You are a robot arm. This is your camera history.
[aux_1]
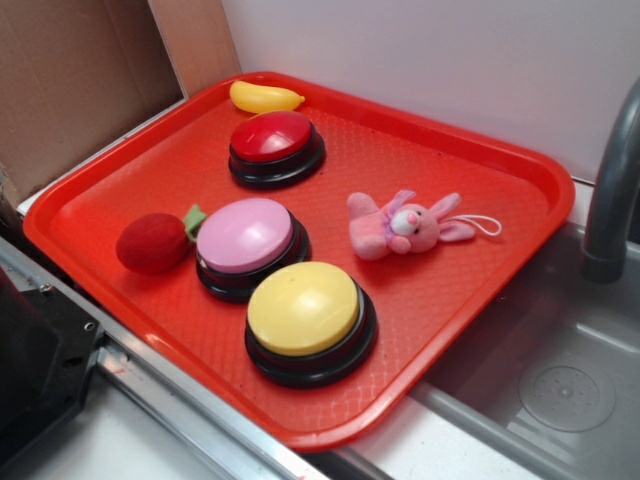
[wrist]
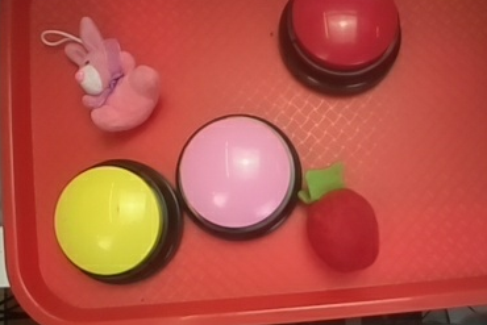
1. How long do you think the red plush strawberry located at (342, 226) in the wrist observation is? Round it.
It comes to about 3 inches.
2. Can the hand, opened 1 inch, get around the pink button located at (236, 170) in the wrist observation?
No
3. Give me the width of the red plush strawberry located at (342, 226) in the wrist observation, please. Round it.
roughly 2 inches
